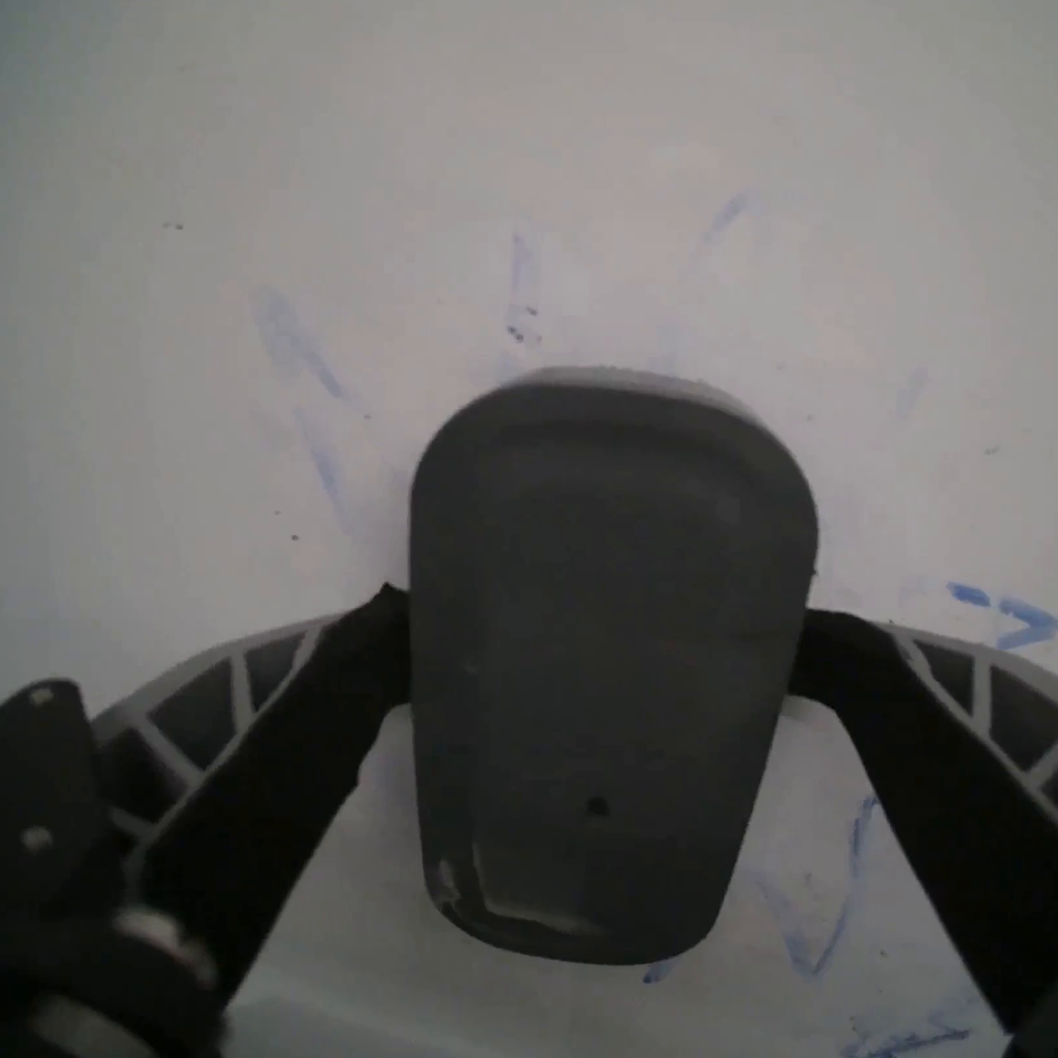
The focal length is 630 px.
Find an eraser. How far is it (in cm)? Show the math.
Pixel: (609, 661)
Opposite edges: (411, 622), (784, 693)
Size in pixels = √((784 − 411)² + (693 − 622)²) = 380 px
Physical size ≈ 5.8 cm
Distance = focal length × physical size / size in pixels = 630 × 5.8 / 380 = 9.6 cm
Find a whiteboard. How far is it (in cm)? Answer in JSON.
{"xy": [603, 109], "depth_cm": 9.0}
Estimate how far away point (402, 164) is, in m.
0.09
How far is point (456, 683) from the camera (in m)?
0.10
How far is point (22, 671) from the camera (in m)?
0.14
